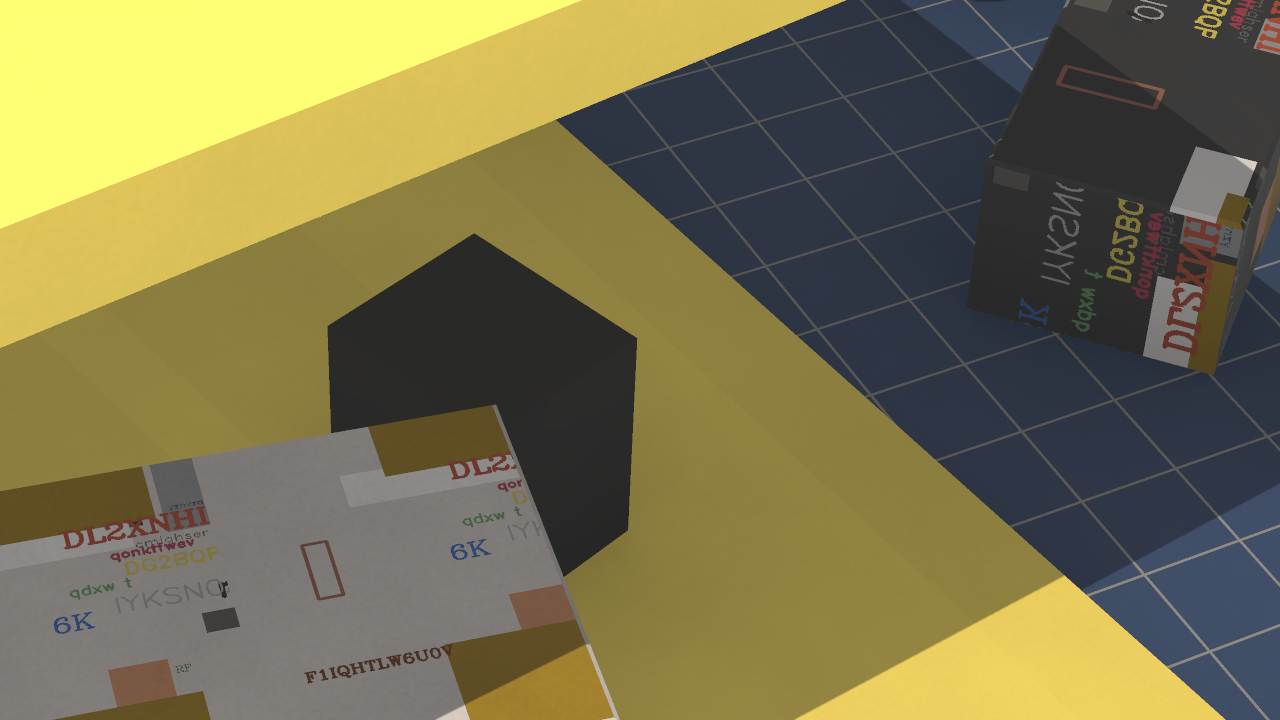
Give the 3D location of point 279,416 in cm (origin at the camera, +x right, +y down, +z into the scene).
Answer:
(-6.4, 1.0, 59.5)

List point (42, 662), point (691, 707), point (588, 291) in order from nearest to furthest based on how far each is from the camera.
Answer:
point (42, 662) → point (691, 707) → point (588, 291)

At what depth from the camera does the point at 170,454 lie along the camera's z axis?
0.586 meters

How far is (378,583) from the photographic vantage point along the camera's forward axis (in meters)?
0.456

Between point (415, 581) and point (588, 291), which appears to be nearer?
point (415, 581)

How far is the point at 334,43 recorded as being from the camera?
0.302 m

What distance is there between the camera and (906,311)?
0.642 metres

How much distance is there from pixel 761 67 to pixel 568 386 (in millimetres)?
178

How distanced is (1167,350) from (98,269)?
14.60 inches

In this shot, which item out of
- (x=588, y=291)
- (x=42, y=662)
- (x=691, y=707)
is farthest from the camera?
(x=588, y=291)

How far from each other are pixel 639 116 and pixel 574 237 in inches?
2.27

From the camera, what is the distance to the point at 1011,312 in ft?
2.096

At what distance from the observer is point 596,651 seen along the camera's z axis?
55.5 centimetres

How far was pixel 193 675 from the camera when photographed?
44.3 cm

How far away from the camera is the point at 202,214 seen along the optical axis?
294 mm

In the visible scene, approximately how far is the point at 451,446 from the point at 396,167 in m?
0.174

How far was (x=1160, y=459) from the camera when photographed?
2.013ft

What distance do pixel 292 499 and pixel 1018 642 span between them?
0.485 ft

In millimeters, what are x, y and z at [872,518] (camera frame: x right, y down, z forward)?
(41, 28, 581)

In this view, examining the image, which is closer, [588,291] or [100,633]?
[100,633]

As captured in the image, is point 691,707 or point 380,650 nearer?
point 380,650

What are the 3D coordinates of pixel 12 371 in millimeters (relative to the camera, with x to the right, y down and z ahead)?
(-113, 2, 601)

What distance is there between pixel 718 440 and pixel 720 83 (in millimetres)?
123
